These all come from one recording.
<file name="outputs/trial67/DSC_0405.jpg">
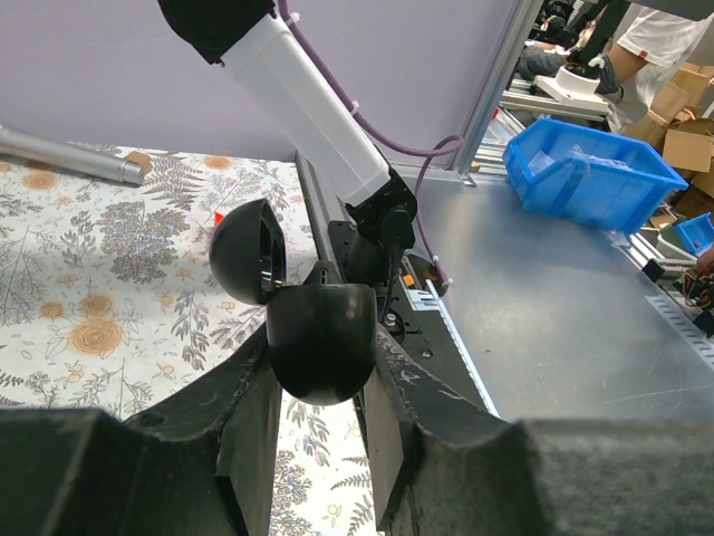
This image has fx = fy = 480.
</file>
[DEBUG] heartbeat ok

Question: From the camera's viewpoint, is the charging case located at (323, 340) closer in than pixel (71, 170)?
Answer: Yep

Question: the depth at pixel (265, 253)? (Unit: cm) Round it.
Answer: 11 cm

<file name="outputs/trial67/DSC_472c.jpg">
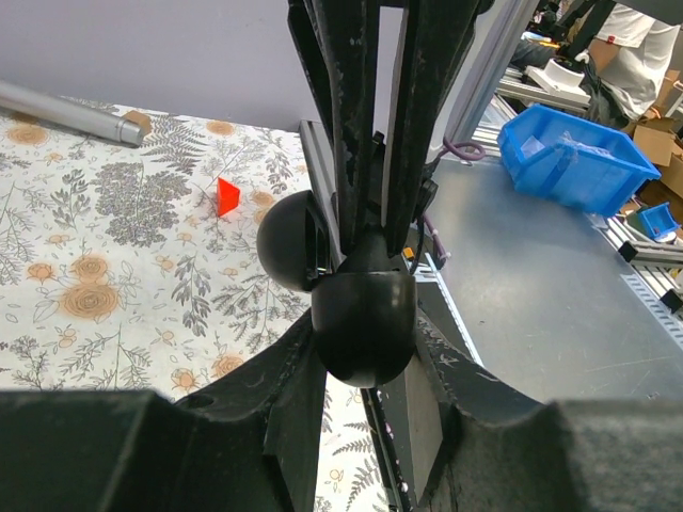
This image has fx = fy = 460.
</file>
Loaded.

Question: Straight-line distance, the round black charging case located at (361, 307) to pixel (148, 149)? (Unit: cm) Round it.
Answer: 60 cm

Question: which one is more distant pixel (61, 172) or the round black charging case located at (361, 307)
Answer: Pixel (61, 172)

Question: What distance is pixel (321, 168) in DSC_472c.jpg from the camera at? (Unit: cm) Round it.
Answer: 69 cm

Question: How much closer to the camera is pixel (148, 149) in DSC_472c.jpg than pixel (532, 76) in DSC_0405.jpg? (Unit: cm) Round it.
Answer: 76 cm

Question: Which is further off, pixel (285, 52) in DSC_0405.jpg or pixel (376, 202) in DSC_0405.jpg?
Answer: Pixel (376, 202) in DSC_0405.jpg

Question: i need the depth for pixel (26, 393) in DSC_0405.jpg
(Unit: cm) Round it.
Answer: 37 cm

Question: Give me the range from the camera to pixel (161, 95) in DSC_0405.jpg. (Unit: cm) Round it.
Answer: 69 cm

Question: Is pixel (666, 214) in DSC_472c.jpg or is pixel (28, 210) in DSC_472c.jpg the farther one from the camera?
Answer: Pixel (666, 214) in DSC_472c.jpg

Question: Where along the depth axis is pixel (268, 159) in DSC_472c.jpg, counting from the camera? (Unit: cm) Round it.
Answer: 67 cm

